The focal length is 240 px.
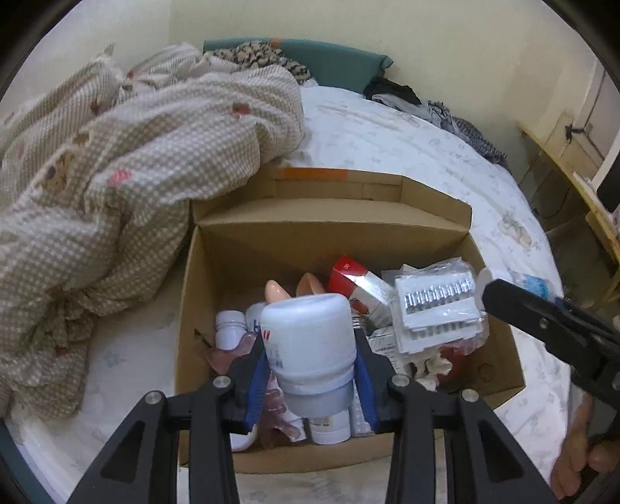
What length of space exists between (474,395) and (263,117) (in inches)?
13.57

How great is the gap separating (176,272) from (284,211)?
0.504 feet

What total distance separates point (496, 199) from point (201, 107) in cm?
65.8

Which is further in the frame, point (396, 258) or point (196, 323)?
point (396, 258)

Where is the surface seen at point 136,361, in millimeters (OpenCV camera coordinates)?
(-189, 95, 195)

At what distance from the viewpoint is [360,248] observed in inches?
9.06

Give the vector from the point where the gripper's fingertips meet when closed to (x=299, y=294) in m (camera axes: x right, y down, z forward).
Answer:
(-0.012, -0.013, 0.112)

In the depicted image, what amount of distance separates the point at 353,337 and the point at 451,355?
0.510 feet

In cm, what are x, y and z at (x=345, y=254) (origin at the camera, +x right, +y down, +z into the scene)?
(3.4, -1.8, 23.5)

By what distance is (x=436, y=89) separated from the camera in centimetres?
67.0

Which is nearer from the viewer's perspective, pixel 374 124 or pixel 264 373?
pixel 264 373

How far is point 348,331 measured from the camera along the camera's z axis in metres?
0.095

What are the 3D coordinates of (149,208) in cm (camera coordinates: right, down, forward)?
(-12.9, -5.1, 15.3)

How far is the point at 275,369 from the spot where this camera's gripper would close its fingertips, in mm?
43

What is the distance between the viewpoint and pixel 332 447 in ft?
0.508

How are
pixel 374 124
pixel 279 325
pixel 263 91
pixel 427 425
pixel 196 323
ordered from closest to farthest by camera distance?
1. pixel 427 425
2. pixel 279 325
3. pixel 196 323
4. pixel 263 91
5. pixel 374 124

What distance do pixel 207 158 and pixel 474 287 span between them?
26.5 cm

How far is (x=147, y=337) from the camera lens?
0.212m

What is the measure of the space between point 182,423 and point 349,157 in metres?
0.490

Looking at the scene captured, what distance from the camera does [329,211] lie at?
0.241 m

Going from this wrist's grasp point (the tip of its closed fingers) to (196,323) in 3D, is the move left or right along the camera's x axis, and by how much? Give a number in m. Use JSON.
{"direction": "left", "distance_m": 0.087}

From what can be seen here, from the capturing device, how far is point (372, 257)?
0.798 ft

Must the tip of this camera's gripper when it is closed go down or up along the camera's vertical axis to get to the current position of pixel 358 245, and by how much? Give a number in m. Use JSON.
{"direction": "up", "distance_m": 0.062}

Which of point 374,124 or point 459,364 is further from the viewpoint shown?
point 374,124

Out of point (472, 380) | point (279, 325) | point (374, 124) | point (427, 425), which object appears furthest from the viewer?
point (374, 124)

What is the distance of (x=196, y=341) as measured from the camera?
0.521 feet

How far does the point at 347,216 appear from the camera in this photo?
0.215 metres
